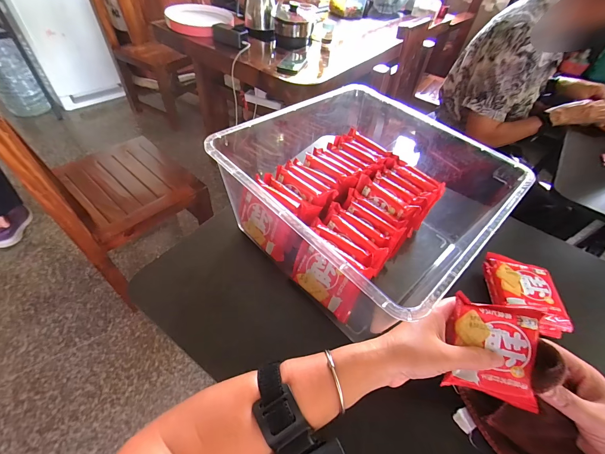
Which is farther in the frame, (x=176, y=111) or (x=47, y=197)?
(x=176, y=111)

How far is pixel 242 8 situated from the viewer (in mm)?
1203

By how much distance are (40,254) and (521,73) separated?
73.68 inches

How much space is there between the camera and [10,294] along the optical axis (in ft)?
3.658

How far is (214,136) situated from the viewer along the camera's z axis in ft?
1.119

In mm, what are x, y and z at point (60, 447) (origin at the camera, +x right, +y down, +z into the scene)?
(-700, 638, 822)

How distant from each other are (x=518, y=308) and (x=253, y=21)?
141.9 centimetres

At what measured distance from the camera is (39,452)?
809 mm

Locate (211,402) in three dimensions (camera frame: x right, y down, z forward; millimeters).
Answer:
(-79, 151, 244)

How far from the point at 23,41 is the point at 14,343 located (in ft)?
6.683

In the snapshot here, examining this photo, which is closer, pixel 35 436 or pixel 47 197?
pixel 47 197

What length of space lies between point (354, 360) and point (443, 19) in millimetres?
2380

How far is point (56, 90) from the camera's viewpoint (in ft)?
6.666

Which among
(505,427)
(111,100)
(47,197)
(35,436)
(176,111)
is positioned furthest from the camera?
(111,100)

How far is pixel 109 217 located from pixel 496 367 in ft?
3.308

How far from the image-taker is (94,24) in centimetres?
192.9

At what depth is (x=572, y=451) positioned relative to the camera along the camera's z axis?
263 mm

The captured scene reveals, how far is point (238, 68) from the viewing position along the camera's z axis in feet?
3.409

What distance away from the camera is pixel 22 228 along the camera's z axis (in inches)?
52.24

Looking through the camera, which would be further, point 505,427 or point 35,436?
point 35,436

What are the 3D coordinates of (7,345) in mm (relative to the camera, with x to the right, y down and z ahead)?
(-1029, 414, 992)

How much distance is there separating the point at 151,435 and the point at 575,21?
1.123 meters

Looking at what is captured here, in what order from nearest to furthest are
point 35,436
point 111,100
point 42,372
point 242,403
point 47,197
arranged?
point 242,403 < point 47,197 < point 35,436 < point 42,372 < point 111,100
